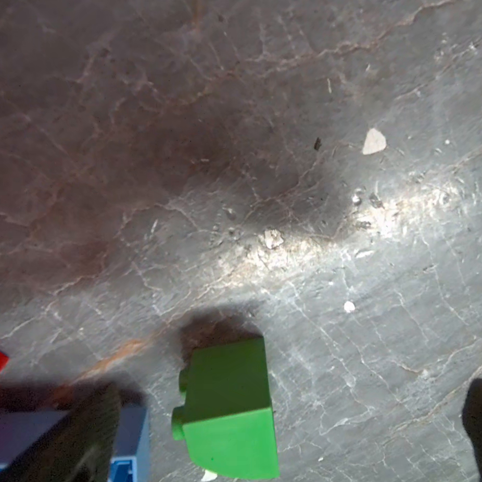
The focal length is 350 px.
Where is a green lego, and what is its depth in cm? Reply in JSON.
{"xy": [224, 419], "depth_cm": 11.2}
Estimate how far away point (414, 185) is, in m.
0.130
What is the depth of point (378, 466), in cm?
17.9
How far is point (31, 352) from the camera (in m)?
0.129
